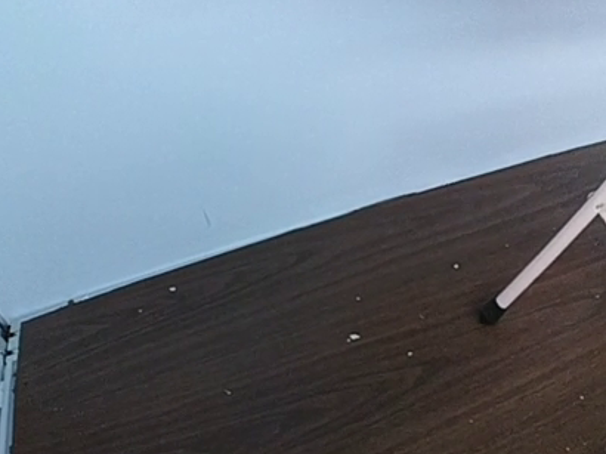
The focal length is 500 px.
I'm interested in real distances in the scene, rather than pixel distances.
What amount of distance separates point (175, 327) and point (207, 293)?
53mm

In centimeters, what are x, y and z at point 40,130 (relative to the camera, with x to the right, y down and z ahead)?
(-26.1, -9.9, 44.4)

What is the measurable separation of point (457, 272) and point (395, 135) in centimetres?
17.8

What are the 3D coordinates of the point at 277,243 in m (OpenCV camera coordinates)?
(-0.030, 0.019, 0.571)

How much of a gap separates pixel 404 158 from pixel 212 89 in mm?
246

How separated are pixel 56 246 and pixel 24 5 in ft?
0.87

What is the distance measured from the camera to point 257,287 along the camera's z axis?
1.708ft

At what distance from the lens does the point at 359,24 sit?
48.0cm

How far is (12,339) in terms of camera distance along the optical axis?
525 mm

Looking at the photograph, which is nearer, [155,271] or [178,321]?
[178,321]

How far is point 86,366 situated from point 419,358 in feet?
1.09

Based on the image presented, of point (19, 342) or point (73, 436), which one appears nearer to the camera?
point (73, 436)

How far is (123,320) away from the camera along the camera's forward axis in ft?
1.68

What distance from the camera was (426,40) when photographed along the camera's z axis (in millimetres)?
508

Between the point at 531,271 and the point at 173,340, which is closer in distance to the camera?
the point at 531,271

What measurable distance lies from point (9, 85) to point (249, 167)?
26.8 cm

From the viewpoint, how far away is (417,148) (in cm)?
58.7

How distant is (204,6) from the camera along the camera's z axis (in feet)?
1.41

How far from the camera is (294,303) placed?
1.623 feet

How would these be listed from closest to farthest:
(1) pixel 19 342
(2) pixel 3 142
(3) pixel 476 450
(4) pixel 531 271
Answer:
1. (3) pixel 476 450
2. (4) pixel 531 271
3. (2) pixel 3 142
4. (1) pixel 19 342

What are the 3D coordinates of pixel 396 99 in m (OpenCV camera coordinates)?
(0.104, -0.144, 0.540)

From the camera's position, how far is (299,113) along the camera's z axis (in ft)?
1.71

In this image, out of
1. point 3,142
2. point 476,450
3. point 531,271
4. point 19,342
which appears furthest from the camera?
point 19,342
